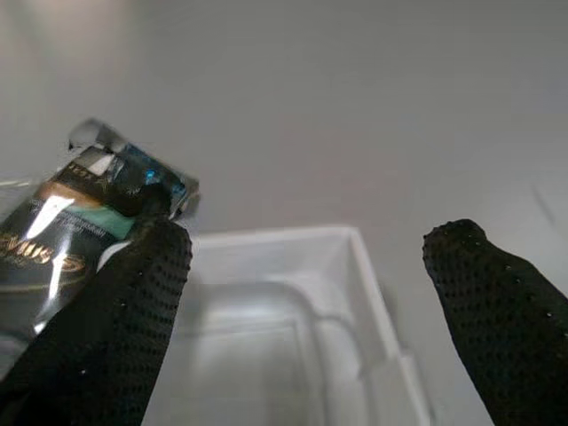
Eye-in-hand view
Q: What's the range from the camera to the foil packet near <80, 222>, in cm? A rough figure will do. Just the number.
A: 15
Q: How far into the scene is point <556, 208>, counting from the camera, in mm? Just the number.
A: 198
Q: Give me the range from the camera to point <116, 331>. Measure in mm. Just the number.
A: 62
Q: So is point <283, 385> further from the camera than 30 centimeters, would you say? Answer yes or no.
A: No
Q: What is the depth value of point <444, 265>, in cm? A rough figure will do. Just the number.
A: 9
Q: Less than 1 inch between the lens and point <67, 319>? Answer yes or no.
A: No
